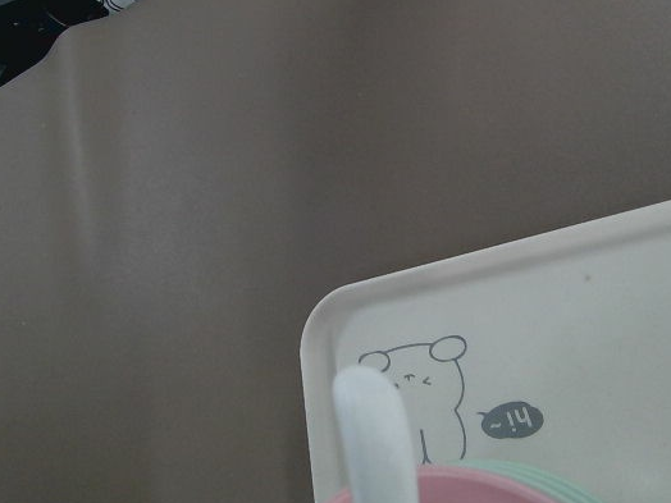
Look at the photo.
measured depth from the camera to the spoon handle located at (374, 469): 8.0 in
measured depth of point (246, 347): 14.1 in
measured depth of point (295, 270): 13.9 in
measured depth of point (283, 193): 14.6 in
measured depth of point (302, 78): 15.0 in
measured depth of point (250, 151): 15.4 in
